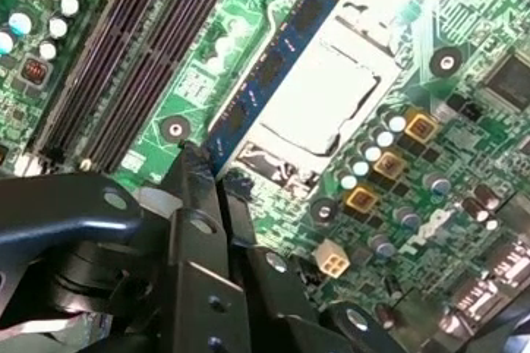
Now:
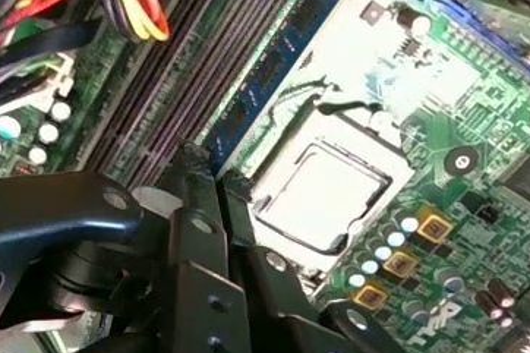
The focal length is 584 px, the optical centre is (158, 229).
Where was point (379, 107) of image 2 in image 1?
[367, 7]
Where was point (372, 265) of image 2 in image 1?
[363, 167]
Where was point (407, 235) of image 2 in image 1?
[396, 135]
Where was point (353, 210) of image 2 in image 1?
[344, 110]
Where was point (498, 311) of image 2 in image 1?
[484, 213]
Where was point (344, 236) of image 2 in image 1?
[336, 137]
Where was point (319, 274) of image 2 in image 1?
[314, 177]
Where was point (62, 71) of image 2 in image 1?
out of view
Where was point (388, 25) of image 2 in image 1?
out of view
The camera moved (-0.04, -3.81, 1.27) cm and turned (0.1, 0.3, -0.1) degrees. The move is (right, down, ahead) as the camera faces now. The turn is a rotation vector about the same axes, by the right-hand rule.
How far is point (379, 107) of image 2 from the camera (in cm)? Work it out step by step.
Same point in image 1: (367, 7)
Lens distortion: small
Corrected for the turn = (367, 7) rotated by (-0.1, -0.3, 0.1) degrees = (364, 9)
Shift in y = 9 - 107 = -98 px
Pixels from centre = 9 - 229 = -220 px
Depth = (focal length * move down - pixels from centre * move ahead) / shift = (584 * (-3.81) - (-220) * 1.27) / (-98) = (-2225.04 - (-279.4)) / (-98) = -1945.64 / (-98) = 19.9 cm
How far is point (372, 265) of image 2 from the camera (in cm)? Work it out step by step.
Same point in image 1: (363, 167)
Lens distortion: small
Corrected for the turn = (363, 167) rotated by (-0.1, -0.3, 0.1) degrees = (360, 168)
Shift in y = 168 - 265 = -97 px
Pixels from centre = 168 - 229 = -61 px
Depth = (focal length * move down - pixels from centre * move ahead) / shift = (584 * (-3.81) - (-61) * 1.27) / (-97) = (-2225.04 - (-77.47)) / (-97) = -2147.57 / (-97) = 22.1 cm
